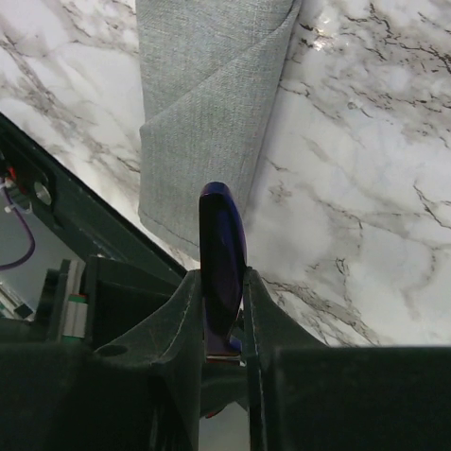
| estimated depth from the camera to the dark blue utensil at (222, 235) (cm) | 13.3 |
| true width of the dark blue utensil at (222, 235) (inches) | 0.7 |
